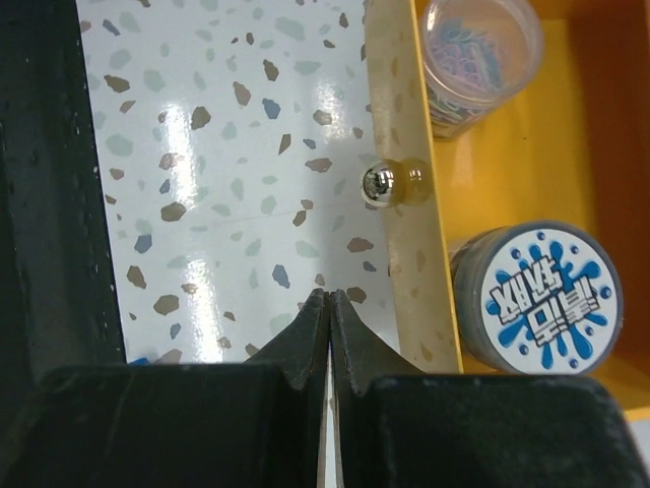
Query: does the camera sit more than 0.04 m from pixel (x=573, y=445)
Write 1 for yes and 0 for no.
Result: 0
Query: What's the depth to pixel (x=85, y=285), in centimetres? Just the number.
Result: 29
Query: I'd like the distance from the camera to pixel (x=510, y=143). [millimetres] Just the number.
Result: 233
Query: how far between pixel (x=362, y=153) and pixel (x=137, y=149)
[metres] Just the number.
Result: 0.18
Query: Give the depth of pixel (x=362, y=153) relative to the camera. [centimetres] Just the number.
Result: 33
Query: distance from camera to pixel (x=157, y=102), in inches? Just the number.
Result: 12
